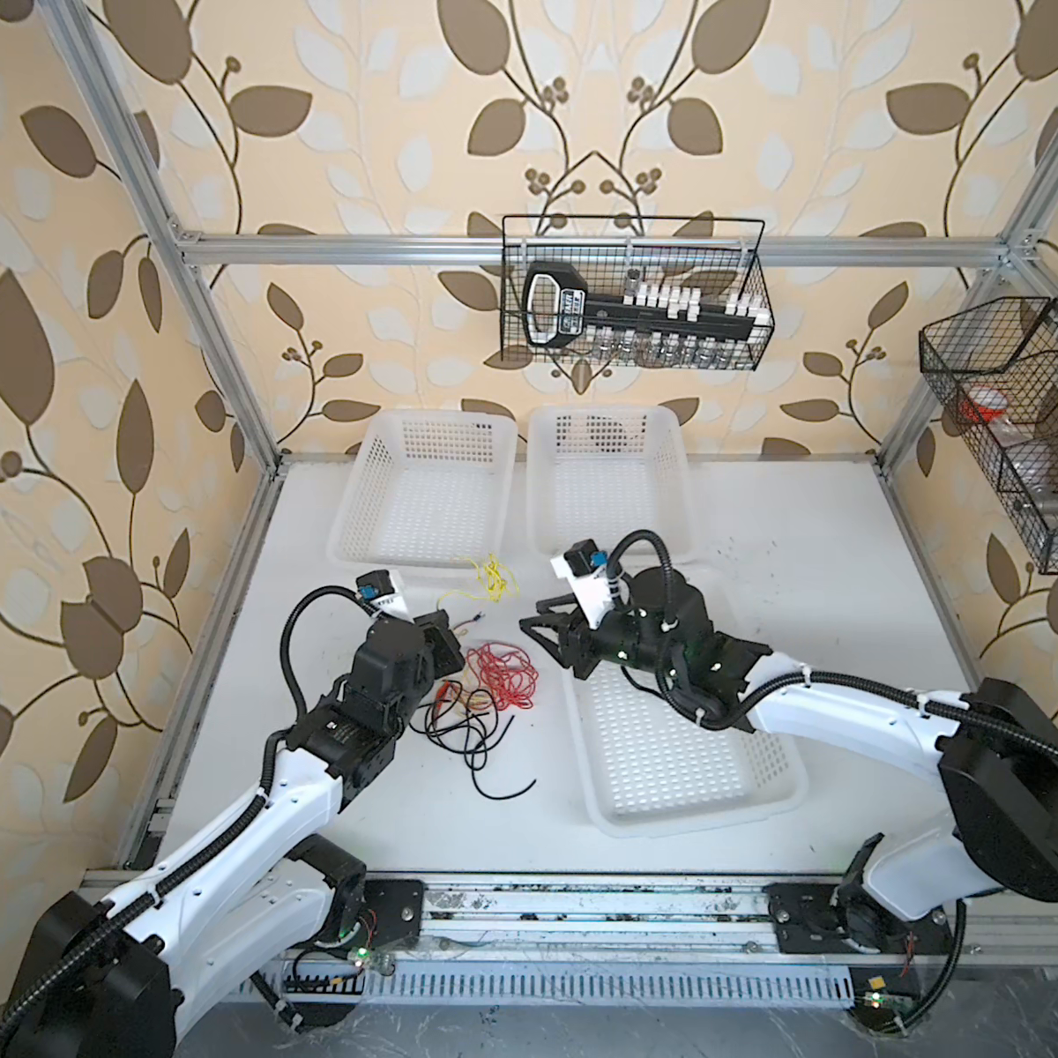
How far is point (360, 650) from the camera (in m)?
0.603
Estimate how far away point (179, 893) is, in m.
0.447
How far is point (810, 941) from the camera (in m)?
0.739
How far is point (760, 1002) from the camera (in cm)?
70.4
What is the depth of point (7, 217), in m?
0.670
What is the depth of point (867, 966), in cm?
72.7
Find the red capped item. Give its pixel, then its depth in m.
(981, 405), 0.817 m
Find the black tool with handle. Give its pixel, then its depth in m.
(559, 310), 0.857 m
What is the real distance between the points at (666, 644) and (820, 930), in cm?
40.6
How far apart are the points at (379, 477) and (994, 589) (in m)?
1.003
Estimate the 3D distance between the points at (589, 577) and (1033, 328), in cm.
69.0
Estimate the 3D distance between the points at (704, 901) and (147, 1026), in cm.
58.2
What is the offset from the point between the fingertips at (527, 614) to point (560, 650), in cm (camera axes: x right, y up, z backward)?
3.7, -3.0, 6.8
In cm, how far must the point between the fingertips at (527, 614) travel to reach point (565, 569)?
11.5
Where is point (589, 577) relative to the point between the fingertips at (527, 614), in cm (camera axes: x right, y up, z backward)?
6.7, 5.3, 9.6
